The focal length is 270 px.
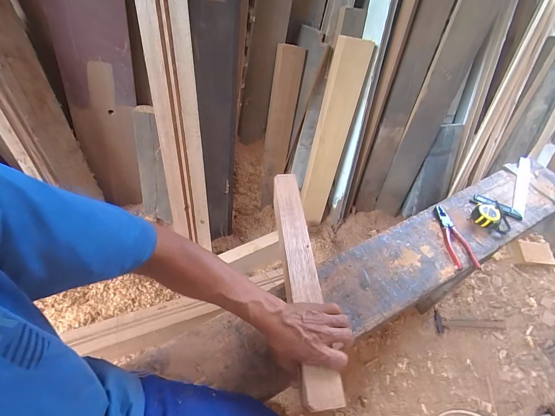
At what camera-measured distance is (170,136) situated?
2.254 feet

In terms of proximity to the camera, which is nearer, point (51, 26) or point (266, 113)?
point (51, 26)

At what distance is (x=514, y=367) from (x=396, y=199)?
79.2 centimetres

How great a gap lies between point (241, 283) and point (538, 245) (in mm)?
1549

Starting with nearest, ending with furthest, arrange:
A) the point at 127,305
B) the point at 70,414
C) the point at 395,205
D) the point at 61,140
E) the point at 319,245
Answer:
the point at 70,414
the point at 61,140
the point at 127,305
the point at 319,245
the point at 395,205

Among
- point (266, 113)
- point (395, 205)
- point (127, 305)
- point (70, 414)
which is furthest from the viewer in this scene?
point (395, 205)

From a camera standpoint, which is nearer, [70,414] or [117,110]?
[70,414]

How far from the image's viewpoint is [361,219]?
4.335ft

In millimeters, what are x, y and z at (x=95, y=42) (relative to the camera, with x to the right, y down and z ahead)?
(-405, -367, 606)

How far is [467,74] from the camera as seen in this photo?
3.422ft

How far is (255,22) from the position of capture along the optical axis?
761 mm

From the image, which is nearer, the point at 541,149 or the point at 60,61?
the point at 60,61

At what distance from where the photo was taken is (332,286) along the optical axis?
0.633 metres

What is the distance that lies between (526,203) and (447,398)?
0.757m

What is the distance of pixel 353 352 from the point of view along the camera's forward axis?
1.094 meters

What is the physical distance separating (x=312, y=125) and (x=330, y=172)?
220mm

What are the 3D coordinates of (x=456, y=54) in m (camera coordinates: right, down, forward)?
(0.649, -0.556, 0.990)

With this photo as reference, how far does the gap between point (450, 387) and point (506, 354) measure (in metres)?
0.283

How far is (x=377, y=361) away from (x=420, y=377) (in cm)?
16.5

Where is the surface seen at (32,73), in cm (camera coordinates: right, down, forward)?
(-52.8, -28.9, 58.7)

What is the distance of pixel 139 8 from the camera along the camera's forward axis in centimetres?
52.0

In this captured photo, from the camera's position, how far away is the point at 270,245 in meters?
0.992

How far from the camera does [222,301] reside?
410 millimetres
